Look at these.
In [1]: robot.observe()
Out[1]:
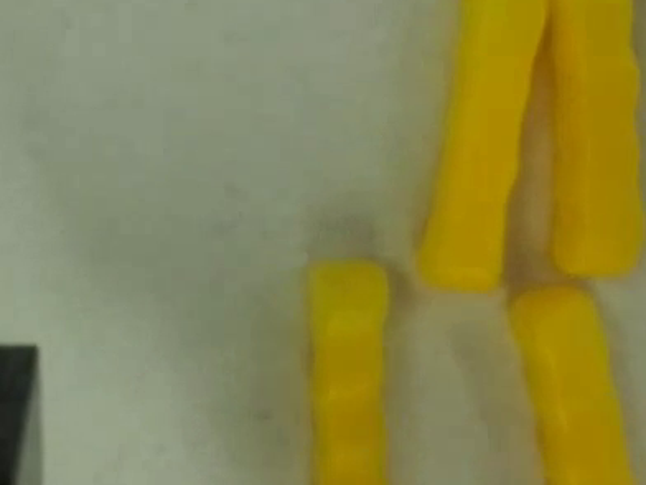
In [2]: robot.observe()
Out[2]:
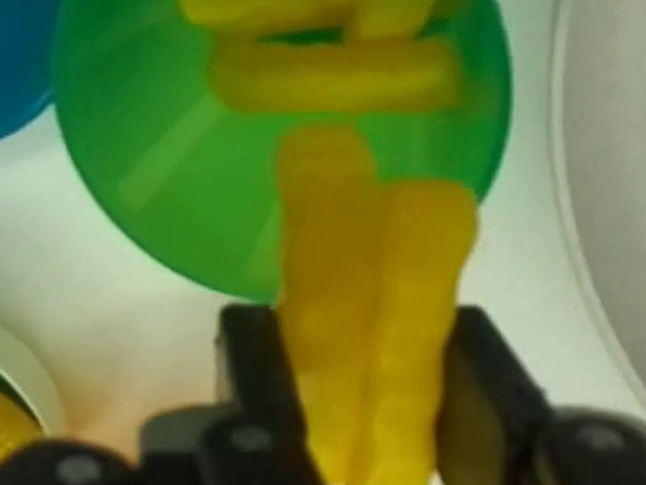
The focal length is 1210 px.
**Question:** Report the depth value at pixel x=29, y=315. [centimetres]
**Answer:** Around 32.0 centimetres

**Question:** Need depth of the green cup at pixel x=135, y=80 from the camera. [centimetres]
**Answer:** Around 22.1 centimetres

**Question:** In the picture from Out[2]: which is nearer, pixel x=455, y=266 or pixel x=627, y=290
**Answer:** Pixel x=455, y=266

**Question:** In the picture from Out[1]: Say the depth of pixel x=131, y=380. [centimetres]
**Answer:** Around 20.2 centimetres

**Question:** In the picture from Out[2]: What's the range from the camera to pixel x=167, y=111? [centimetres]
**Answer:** Around 22.7 centimetres

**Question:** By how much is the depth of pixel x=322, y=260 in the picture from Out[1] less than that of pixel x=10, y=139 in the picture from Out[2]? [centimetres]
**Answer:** 9.4 centimetres

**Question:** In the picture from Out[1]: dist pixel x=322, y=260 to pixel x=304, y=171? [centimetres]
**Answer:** Around 1.5 centimetres

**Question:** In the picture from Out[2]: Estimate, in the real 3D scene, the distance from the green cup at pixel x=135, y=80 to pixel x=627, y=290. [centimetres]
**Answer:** Around 10.6 centimetres

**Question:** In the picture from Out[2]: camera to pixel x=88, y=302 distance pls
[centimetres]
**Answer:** Around 31.5 centimetres

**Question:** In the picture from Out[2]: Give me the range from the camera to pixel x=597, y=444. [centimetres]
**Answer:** Around 13.3 centimetres

